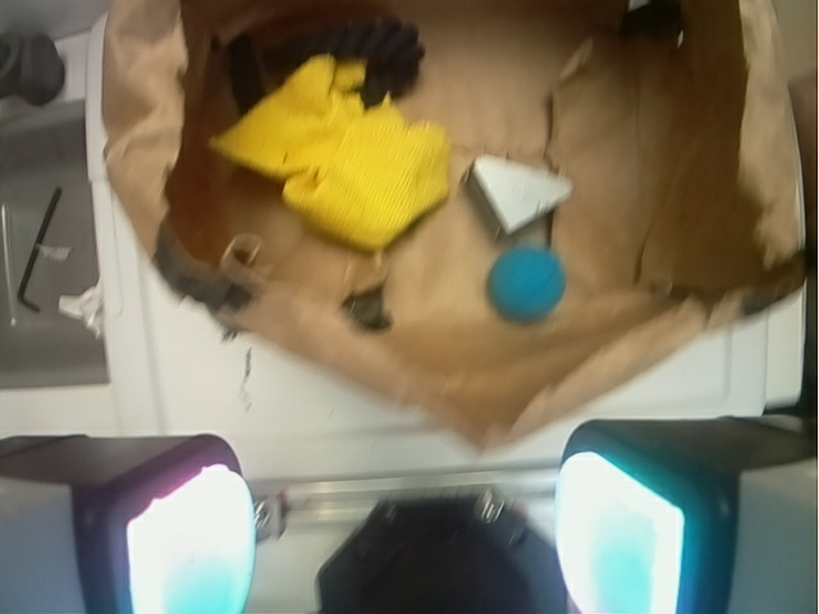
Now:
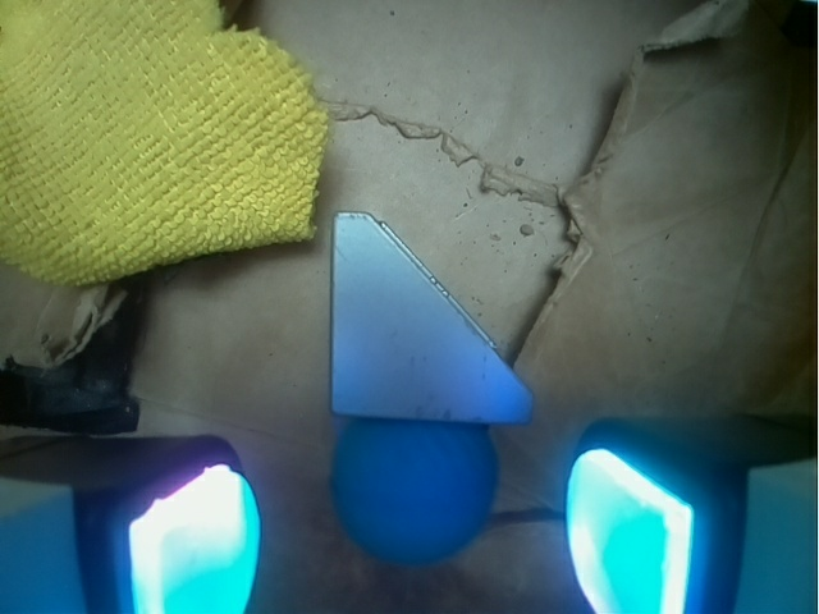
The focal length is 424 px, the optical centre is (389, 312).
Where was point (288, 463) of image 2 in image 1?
[468, 312]
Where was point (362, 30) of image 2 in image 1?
[434, 115]
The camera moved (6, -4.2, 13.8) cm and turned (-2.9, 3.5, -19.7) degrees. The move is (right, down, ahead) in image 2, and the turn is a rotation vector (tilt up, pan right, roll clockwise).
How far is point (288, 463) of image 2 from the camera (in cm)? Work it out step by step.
In image 1: (468, 312)
Lens distortion: small
With the camera's turn undone = (468, 312) rotated by (2.9, -3.5, 19.7) degrees = (441, 313)
Disparity in x = 441 - 288 = 153 px
Pixels from centre = 441 - 389 = 52 px
Depth = (focal length * move right - pixels from centre * move ahead) / disparity = (424 * 6 - 52 * 13.8) / 153 = (2544 - 717.6) / 153 = 1826.4 / 153 = 11.9 cm
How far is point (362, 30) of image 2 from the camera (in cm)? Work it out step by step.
In image 1: (434, 115)
Lens distortion: too large to triangulate
Estimated depth ~ 11.0 cm
